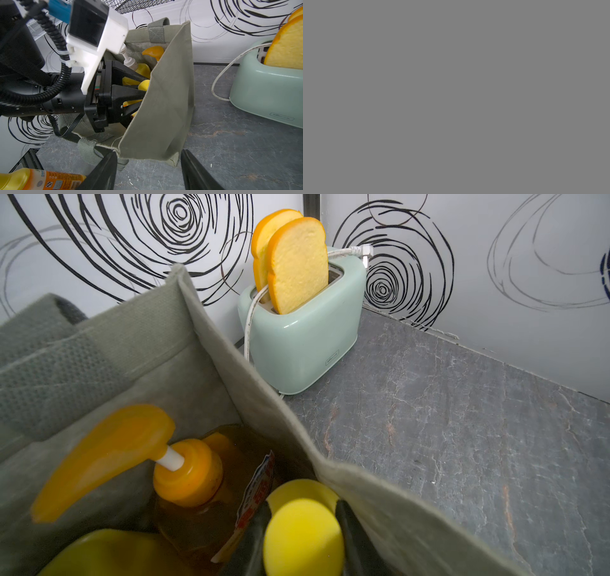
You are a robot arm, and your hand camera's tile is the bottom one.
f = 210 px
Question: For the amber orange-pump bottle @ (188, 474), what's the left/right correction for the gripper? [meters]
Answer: 0.065 meters to the left.

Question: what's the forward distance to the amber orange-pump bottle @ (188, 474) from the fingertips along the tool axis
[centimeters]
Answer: 2.5 centimeters ahead.

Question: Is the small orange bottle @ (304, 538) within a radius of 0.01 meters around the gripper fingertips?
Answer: Nope.

